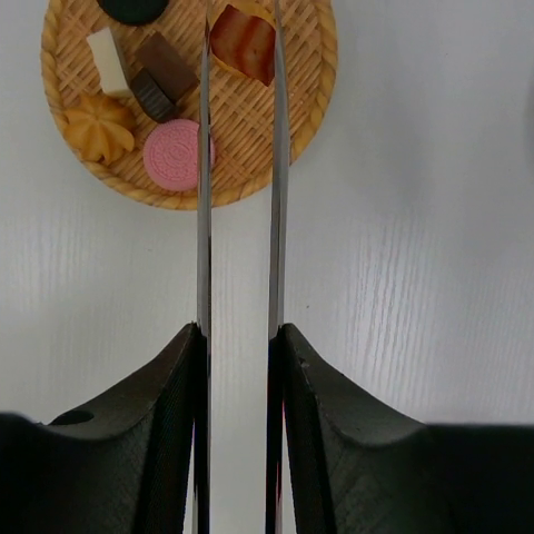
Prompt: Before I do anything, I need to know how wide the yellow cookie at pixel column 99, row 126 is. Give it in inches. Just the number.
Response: 1.6

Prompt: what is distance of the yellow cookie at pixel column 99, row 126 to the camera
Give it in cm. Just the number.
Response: 25.5

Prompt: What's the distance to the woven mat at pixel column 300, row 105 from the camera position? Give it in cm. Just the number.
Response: 25.8

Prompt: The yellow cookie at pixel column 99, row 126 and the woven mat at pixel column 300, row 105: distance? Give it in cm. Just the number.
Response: 12.0

